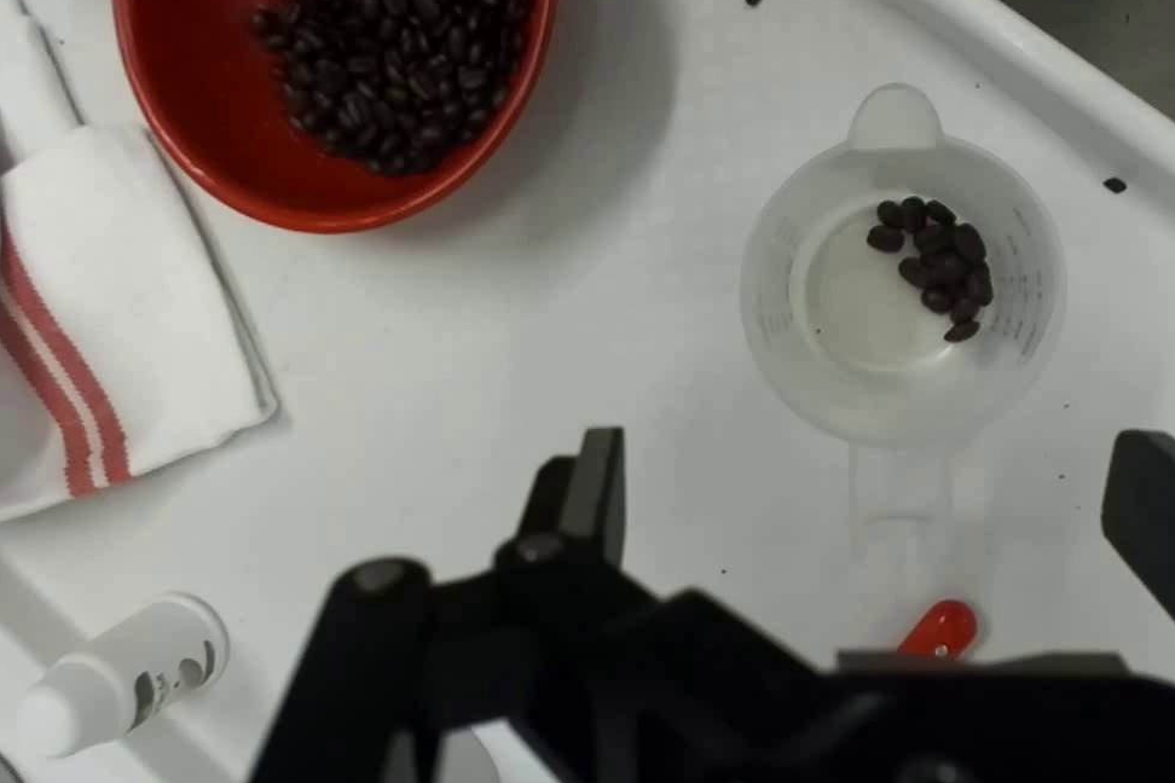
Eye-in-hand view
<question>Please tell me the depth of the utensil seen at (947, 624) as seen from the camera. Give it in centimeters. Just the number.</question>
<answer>31.1</answer>
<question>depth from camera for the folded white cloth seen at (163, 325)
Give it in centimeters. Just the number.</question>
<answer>36.4</answer>
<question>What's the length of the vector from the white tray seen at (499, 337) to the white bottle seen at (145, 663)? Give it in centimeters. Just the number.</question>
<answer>18.9</answer>
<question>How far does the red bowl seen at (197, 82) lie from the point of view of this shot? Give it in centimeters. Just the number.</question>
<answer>32.8</answer>
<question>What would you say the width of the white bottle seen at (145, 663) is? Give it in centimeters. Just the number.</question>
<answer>3.8</answer>
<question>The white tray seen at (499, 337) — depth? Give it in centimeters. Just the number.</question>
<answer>34.6</answer>
